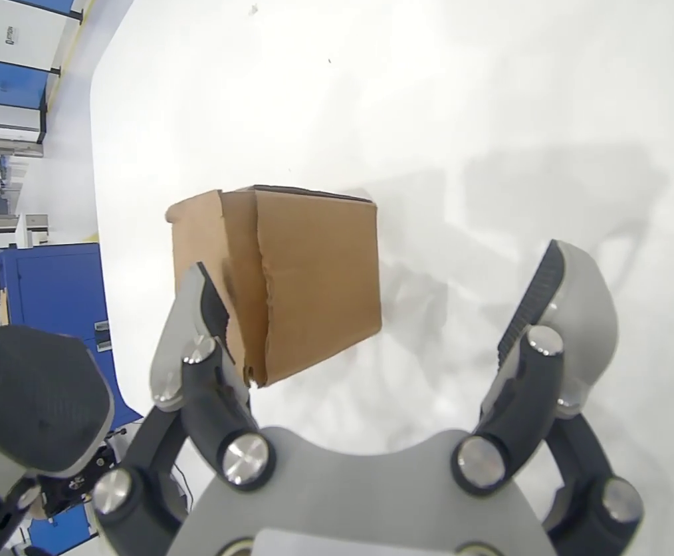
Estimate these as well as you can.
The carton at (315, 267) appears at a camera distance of 14.3 centimetres.
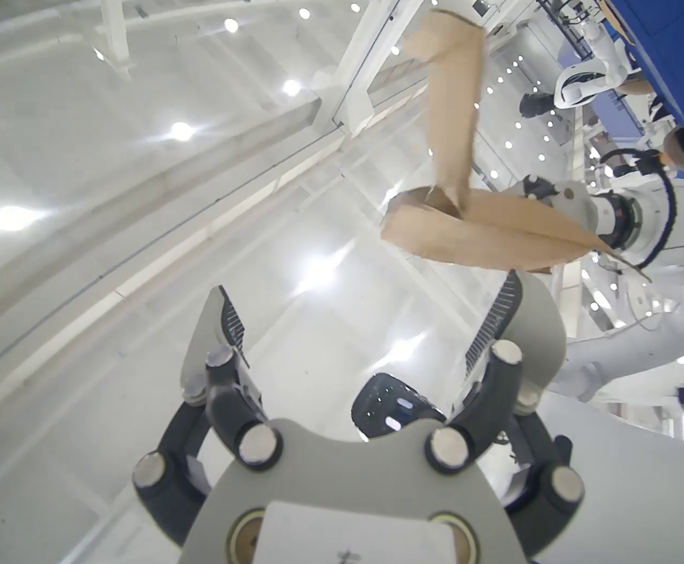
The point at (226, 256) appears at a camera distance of 433.8 centimetres.
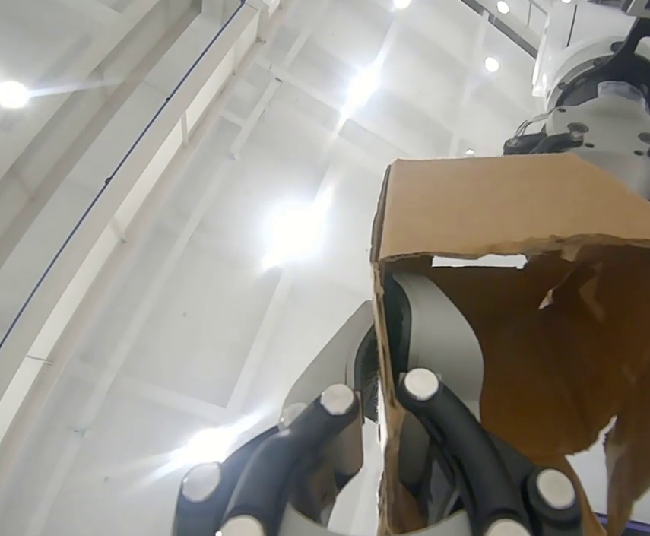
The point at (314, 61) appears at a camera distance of 488.7 centimetres.
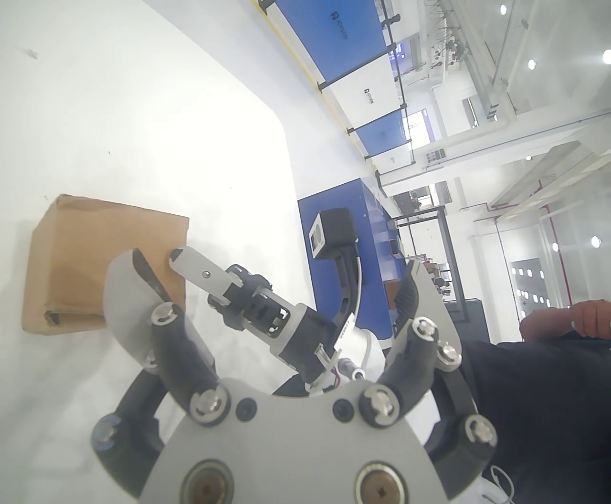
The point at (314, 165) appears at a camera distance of 270.0 centimetres.
